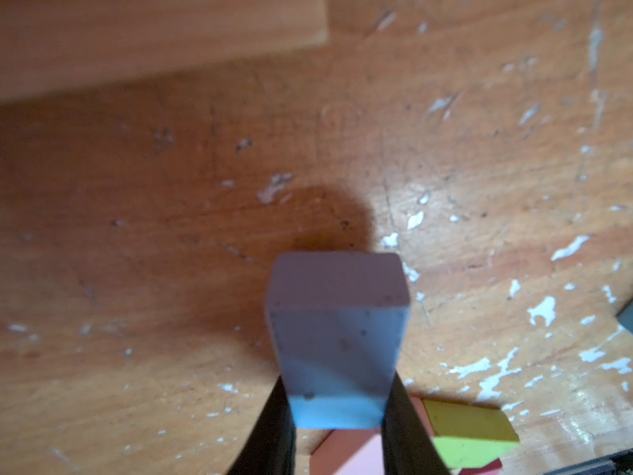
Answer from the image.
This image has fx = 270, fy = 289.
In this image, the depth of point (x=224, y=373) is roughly 3.6 in.
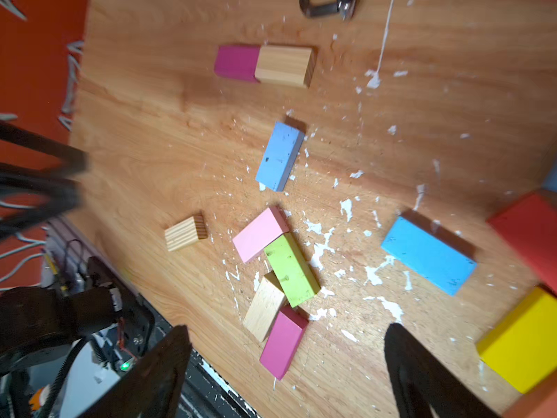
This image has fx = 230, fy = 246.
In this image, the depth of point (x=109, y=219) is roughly 16.8 in.
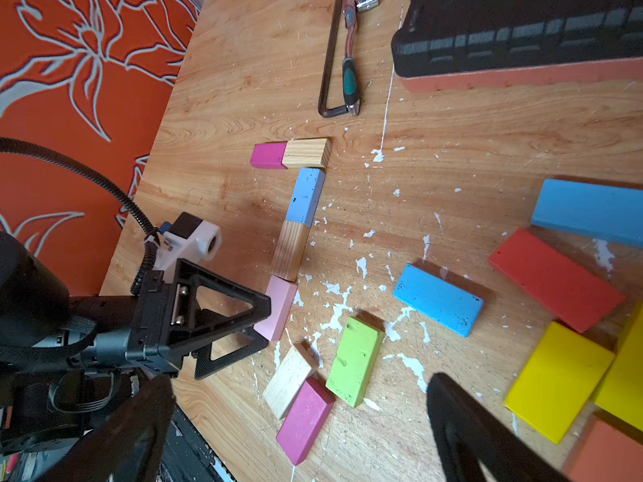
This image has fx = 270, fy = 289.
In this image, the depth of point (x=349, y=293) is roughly 10.5 in.
